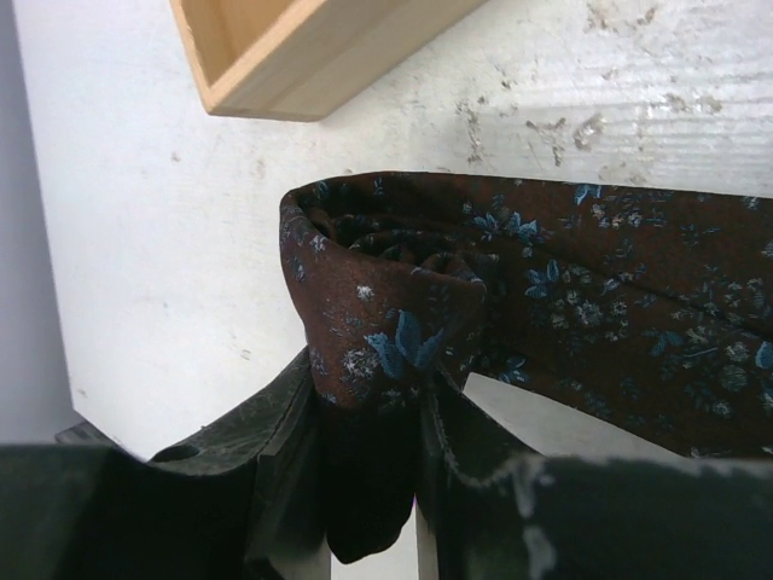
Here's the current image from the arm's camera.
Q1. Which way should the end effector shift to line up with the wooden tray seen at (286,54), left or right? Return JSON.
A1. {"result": "left"}

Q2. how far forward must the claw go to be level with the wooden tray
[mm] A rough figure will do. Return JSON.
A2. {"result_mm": 77}

